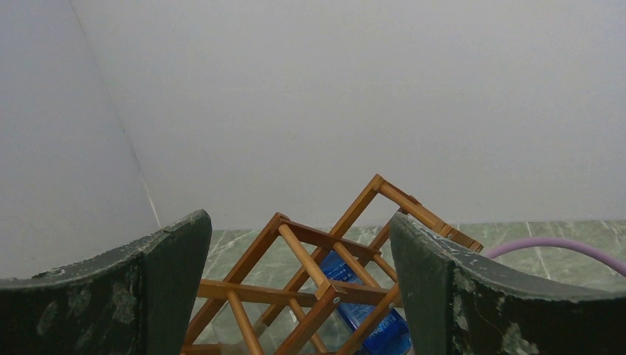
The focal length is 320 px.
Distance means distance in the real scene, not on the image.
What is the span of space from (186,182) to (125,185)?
111mm

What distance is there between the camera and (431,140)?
1.967 ft

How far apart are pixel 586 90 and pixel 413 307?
0.642 meters

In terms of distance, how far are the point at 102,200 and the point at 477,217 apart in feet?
2.401

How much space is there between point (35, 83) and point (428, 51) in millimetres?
564

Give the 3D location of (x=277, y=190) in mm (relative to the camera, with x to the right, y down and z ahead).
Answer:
(-71, 23, 664)

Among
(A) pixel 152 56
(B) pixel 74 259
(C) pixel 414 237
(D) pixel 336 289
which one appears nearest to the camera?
(C) pixel 414 237

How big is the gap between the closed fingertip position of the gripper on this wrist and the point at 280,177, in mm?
502

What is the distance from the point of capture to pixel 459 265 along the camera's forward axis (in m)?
0.086

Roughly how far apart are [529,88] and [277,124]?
44.5 cm

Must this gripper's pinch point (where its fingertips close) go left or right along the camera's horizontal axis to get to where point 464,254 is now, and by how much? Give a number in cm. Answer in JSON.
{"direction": "right", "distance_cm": 5.2}

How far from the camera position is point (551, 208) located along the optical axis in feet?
2.225

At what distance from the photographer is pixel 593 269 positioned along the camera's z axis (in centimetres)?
58.3

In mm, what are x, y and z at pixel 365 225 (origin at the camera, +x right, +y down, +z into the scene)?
(118, 102, 703)

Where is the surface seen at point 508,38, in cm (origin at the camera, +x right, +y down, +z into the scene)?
(31.3, -22.5, 50.2)

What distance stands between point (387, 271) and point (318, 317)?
8.61 inches

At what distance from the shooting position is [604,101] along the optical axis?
55.3 cm

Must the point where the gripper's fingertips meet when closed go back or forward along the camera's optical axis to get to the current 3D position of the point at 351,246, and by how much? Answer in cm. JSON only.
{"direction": "forward", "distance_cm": 32.6}

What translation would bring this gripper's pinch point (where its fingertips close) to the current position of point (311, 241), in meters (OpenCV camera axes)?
(0.006, 0.065, 0.277)

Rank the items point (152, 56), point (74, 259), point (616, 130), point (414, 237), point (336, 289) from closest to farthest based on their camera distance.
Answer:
1. point (414, 237)
2. point (336, 289)
3. point (74, 259)
4. point (152, 56)
5. point (616, 130)

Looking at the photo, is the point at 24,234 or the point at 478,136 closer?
the point at 24,234

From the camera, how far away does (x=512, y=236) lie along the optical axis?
66.0 cm

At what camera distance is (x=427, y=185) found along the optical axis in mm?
653

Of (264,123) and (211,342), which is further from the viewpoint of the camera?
(264,123)

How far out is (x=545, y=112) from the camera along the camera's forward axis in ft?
1.857

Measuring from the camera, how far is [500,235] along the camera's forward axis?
0.663m
